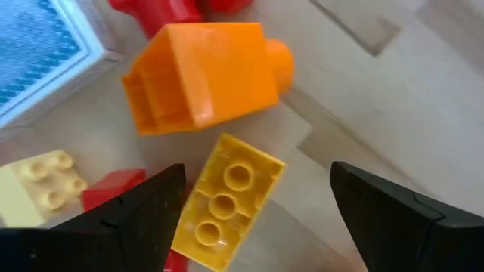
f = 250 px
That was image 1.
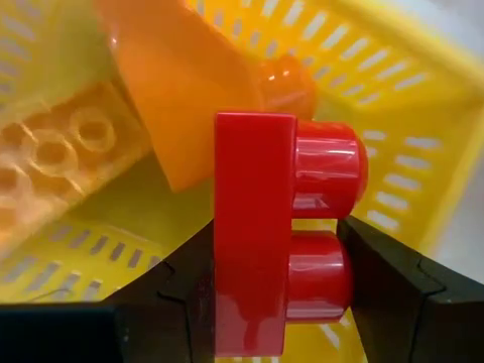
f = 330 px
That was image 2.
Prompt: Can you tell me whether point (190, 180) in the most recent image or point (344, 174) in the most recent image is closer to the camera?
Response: point (344, 174) in the most recent image

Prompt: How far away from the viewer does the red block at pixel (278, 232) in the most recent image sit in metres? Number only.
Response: 0.078

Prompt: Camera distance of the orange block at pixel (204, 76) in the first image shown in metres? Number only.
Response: 0.075

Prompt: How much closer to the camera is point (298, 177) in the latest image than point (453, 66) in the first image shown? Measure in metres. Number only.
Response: 0.035

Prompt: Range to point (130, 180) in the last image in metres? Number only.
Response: 0.139

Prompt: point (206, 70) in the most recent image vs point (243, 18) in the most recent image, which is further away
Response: point (243, 18) in the most recent image

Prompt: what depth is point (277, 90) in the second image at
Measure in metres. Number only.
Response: 0.111

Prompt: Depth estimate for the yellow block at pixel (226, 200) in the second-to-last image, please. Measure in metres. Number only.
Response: 0.116

